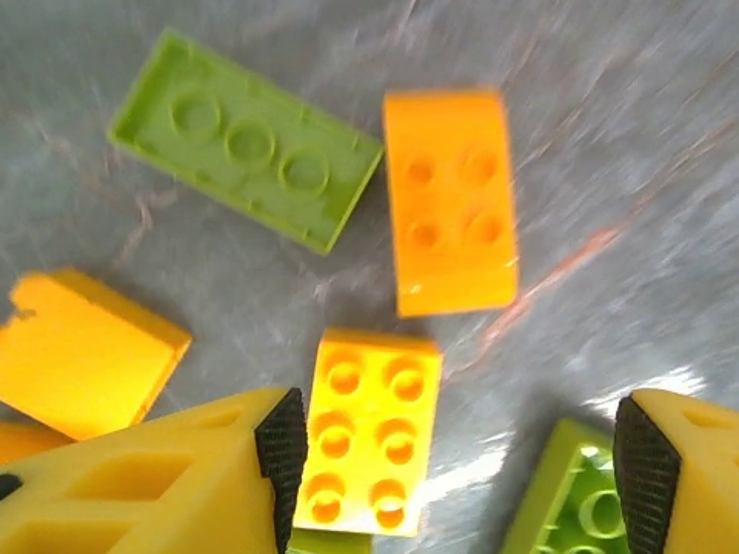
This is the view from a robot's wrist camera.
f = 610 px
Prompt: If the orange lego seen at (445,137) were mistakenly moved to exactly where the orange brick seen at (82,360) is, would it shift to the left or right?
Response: left

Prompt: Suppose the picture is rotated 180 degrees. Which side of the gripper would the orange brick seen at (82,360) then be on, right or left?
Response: right

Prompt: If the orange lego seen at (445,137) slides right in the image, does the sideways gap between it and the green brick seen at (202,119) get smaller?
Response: no

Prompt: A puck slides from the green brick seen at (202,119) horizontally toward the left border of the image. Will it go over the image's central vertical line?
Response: no

